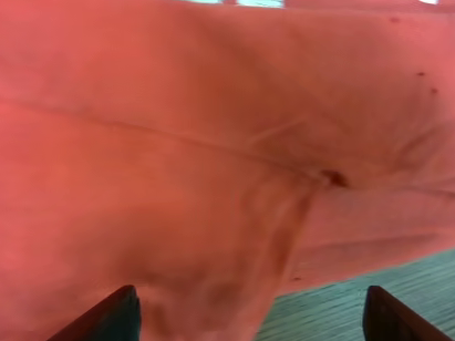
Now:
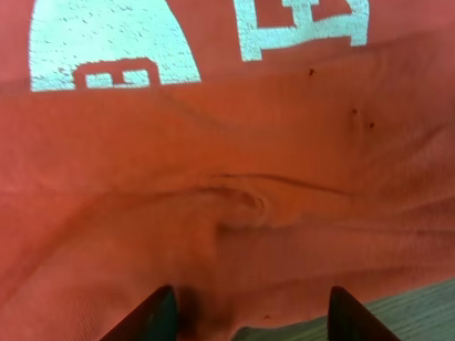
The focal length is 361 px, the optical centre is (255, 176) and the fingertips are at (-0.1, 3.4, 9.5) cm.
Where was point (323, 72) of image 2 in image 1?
[402, 23]
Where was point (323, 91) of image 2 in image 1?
[399, 43]
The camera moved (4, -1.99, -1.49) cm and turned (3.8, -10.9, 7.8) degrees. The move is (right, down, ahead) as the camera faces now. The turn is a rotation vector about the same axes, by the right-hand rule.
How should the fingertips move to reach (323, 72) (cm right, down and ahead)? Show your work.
In image 1: (402, 23)
Lens distortion: small
Corrected for the turn = (402, 23) rotated by (-3.8, 10.9, -7.8) degrees = (461, 13)
Disparity in x = 461 − 323 = 138 px
Pixels from centre = 461 − 255 = 206 px
Depth = (focal length × move right − pixels from centre × move ahead) ÷ disparity = (361 × 4 − 206 × (-1.49)) ÷ 138 = (1444 − (-306.94)) ÷ 138 = 1750.94 ÷ 138 = 12.7 cm
Right of the camera = (x − centre x) × depth ÷ focal length = (323 − 255) × 12.7 ÷ 361 = 2.4 cm
Down from the camera = (y − centre y) × depth ÷ focal length = (72 − 176) × 12.7 ÷ 361 = -3.7 cm
Offset = (right, down, depth) − fingertips = (2.4, -3.7, 12.7) − (-0.1, 3.4, 9.5) = (2.5, -7.1, 3.2) cm
Would the fingertips close on that exact spot? no
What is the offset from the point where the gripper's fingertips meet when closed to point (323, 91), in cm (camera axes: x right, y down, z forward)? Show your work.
In image 1: (399, 43)
Lens distortion: small
Corrected for the turn = (399, 43) rotated by (-3.8, 10.9, -7.8) degrees = (461, 34)
Disparity in x = 461 − 323 = 138 px
Pixels from centre = 461 − 255 = 206 px
Depth = (focal length × move right − pixels from centre × move ahead) ÷ disparity = (361 × 4 − 206 × (-1.49)) ÷ 138 = (1444 − (-306.94)) ÷ 138 = 1750.94 ÷ 138 = 12.7 cm
Right of the camera = (x − centre x) × depth ÷ focal length = (323 − 255) × 12.7 ÷ 361 = 2.4 cm
Down from the camera = (y − centre y) × depth ÷ focal length = (91 − 176) × 12.7 ÷ 361 = -3.0 cm
Offset = (right, down, depth) − fingertips = (2.4, -3.0, 12.7) − (-0.1, 3.4, 9.5) = (2.5, -6.4, 3.2) cm
Would the fingertips close on that exact spot? no
